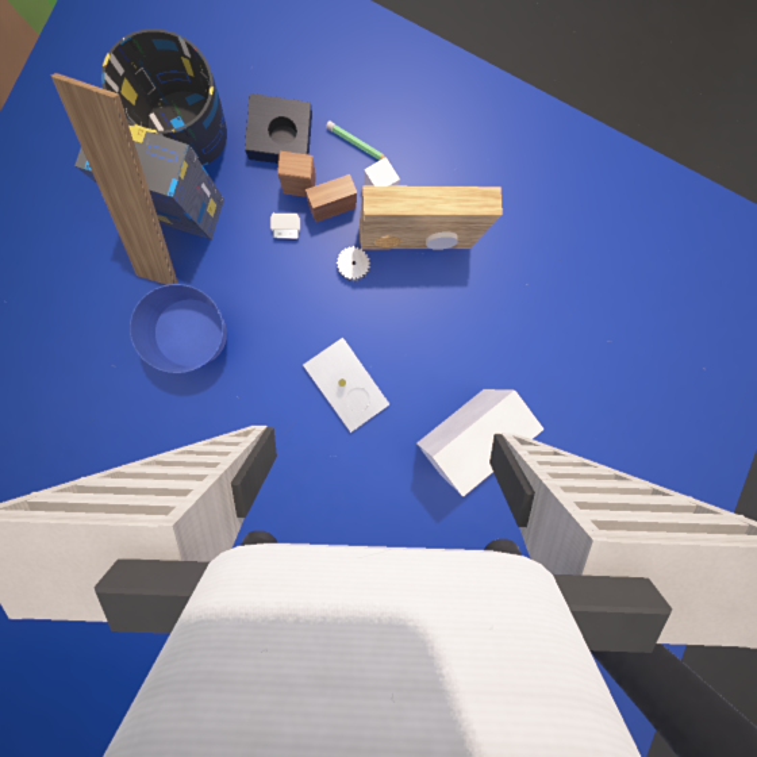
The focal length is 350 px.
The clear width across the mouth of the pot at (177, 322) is 0.102 m.
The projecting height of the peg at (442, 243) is 0.006 m.
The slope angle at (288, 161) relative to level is 0 degrees.
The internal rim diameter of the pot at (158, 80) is 0.109 m.
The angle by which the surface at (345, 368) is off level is 0 degrees.
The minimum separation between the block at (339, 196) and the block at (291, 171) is 0.007 m.
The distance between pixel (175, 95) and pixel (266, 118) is 0.122 m.
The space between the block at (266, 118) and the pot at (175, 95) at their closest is 0.026 m.
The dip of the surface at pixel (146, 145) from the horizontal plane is 0 degrees.
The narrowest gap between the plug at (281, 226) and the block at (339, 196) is 0.019 m.
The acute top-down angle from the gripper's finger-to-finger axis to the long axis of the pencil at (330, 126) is 27 degrees.
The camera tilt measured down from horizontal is 84 degrees.
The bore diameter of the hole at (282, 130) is 0.037 m.
